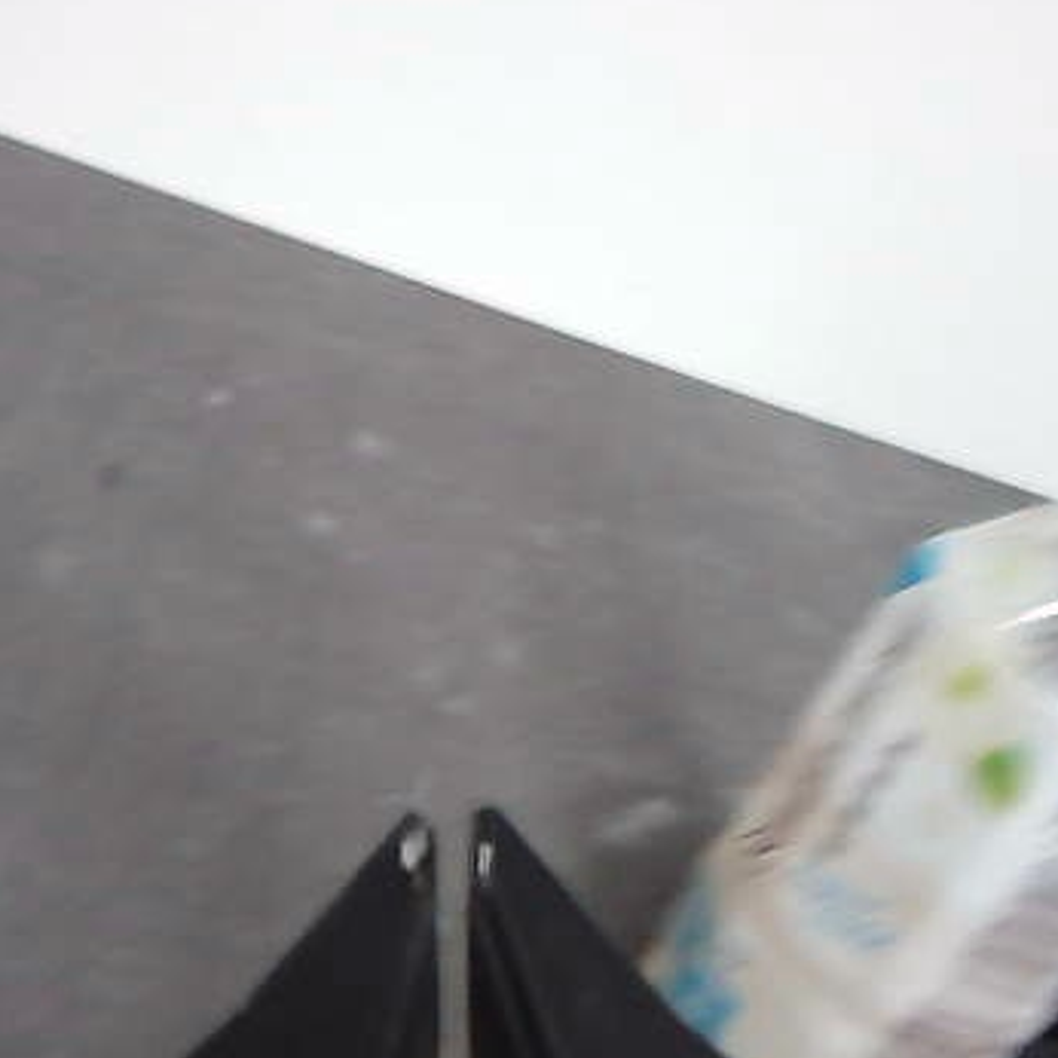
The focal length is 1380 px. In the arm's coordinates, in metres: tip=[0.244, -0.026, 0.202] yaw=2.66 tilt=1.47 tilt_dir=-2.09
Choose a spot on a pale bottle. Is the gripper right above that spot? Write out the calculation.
Pale bottle: pixel (998, 778)
Going straight down, the gripper lands: below the image
Gap right in the image ≈ 0.101 m
Gap up in the image ≈ 0.087 m
Image right, in the arm's axes = (cos(yaw), sin(yaw)) = (cos(2.66), sin(2.66)) = (-0.886, 0.463)
Image up, in the arm's axes = (-sin(yaw), cos(yaw)) = (-0.463, -0.886)
Move = gap right · image right + gap up · image up = 0.101 · (-0.886, 0.463) + 0.087 · (-0.463, -0.886) = (-0.130, -0.030) m
Goal = tip + move = (0.244, -0.026) + (-0.130, -0.030) = (0.114, -0.056) m
Distance to move = √((-0.130)² + (-0.030)²) = 0.133 m
Lined up (within 0.02 m)? 0.133 ≥ 0.02, so no
